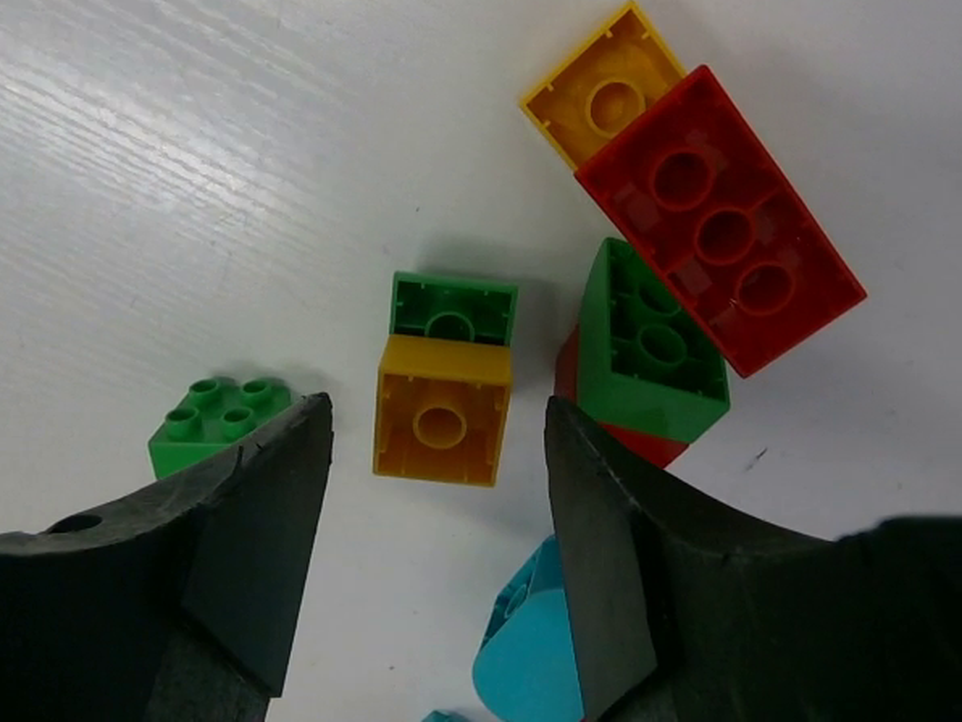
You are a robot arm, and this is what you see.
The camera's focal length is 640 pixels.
### In a top-to-bottom list of what's in the photo, would the green lego at (439,309) be placed after the red-on-yellow lego at (623,68)?
Yes.

### If the image were flipped vertically, which would be further left, the green lego at (439,309) or the red-on-yellow lego at (623,68)?
The green lego.

### With the camera turning rightward, would whatever is at the centre of the current view leave the shot earlier or later than the green brick at (651,370)?
Earlier.

### If this image were rotated a full 360 degrees, on which side of the green brick at (651,370) would the green lego at (439,309) be, left or right?
Left.

### Which direction in the picture, right or left, would the red-on-yellow lego at (623,68) travel if it were pushed directly toward the gripper?
Left.

